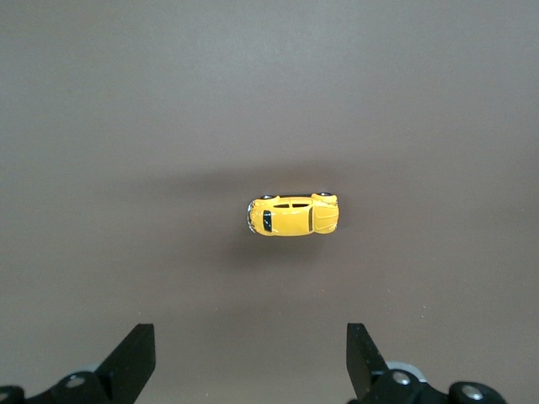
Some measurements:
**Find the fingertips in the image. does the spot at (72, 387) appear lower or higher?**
Lower

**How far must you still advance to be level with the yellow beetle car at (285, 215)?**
21.0 cm

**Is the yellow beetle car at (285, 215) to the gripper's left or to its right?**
Right

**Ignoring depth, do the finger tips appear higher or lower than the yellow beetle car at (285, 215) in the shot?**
Lower

